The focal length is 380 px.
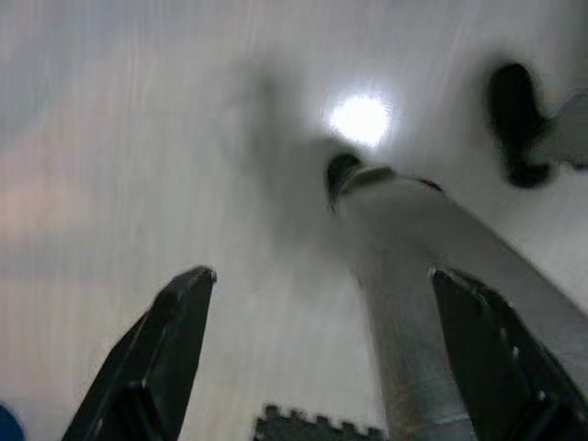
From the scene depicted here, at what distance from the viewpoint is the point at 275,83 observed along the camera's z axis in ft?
1.90

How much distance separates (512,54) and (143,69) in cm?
56.1

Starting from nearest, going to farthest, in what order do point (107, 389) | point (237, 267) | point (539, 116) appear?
1. point (107, 389)
2. point (539, 116)
3. point (237, 267)

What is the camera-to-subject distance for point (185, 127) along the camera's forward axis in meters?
0.61

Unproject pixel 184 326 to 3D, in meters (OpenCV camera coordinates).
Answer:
(-0.025, 0.024, 0.085)

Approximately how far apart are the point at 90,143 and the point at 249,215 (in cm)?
29.4

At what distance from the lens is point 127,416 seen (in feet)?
0.22

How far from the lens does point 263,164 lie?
1.985 ft

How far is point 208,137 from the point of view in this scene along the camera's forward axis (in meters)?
0.60

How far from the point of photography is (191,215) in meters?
0.63

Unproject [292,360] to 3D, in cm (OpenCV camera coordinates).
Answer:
(-0.7, 25.7, 68.9)

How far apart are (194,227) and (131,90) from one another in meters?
0.24

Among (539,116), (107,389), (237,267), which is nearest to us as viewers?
(107,389)

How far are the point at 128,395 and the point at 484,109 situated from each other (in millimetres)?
622

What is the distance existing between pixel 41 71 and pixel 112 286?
0.38 meters

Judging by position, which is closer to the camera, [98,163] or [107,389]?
[107,389]

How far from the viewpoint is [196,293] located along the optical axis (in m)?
0.10

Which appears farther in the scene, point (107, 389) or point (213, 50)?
point (213, 50)

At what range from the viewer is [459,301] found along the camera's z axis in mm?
96

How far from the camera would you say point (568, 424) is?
65 mm

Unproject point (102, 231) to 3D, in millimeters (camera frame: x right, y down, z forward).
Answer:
(-343, 18, 660)

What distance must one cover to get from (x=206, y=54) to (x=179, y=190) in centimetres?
22.0
